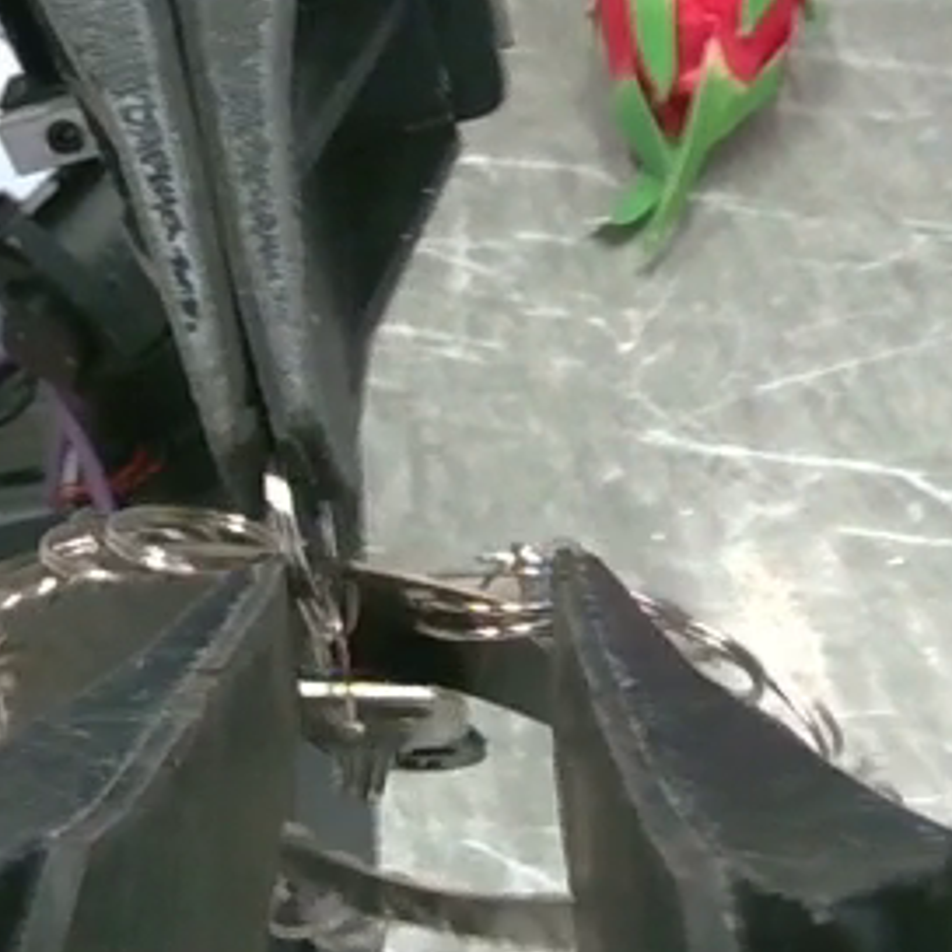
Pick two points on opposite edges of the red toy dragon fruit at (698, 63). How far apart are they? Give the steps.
Physical size ≈ 7.7 cm
Opposite edges: (606, 68), (780, 59)
Apparent size = √((780 - 606)² + (68 - 59)²) = 174 px
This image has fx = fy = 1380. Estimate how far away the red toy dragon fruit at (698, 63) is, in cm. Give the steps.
Distance = focal length · physical size / apparent size = 1380 · 7.7 / 174 = 61.1 cm
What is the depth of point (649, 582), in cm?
53.3
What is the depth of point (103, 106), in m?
0.149
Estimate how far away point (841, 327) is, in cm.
58.7
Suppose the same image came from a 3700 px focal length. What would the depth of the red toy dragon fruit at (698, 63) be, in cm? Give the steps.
Distance = focal length · physical size / apparent size = 3700 · 7.7 / 174 = 163.7 cm
